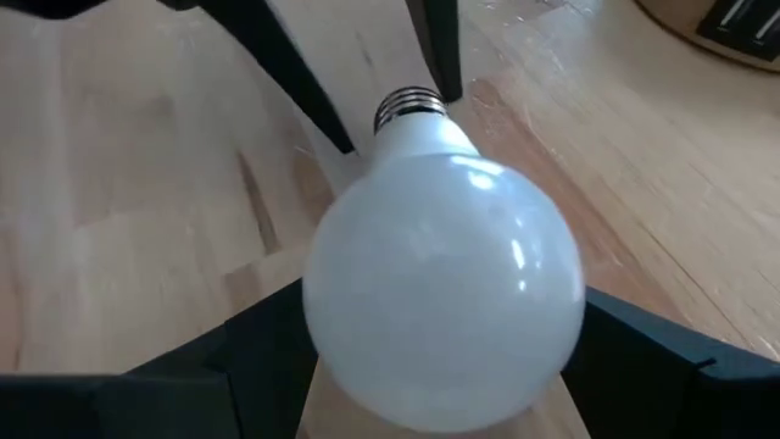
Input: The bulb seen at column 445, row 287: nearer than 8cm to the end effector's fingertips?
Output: Yep.
